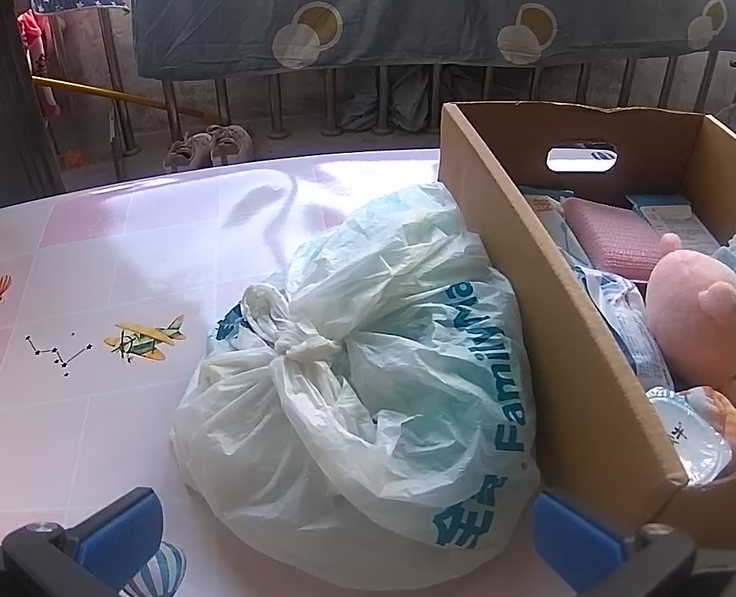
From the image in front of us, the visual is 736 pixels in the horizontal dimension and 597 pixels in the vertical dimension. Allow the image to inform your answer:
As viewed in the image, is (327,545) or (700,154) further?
(700,154)

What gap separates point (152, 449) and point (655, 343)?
1.207 feet

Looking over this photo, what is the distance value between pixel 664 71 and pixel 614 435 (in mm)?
1743

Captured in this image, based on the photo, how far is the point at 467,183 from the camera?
42.0 centimetres

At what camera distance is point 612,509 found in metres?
0.243

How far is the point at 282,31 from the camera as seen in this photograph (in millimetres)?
1375

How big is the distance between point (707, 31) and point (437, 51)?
2.843 ft

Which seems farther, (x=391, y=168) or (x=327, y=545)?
(x=391, y=168)

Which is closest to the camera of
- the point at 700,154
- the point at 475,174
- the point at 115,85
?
the point at 475,174

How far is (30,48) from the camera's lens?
1274mm

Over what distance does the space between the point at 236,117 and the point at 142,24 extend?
413 mm

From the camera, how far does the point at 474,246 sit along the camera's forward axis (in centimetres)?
35.7

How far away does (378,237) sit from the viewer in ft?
1.091

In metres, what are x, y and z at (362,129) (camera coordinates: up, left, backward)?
(0.501, 0.014, -1.647)

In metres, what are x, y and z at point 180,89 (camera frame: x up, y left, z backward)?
(0.608, 0.528, -1.505)

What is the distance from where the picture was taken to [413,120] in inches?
63.57

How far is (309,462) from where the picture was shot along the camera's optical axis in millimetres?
274
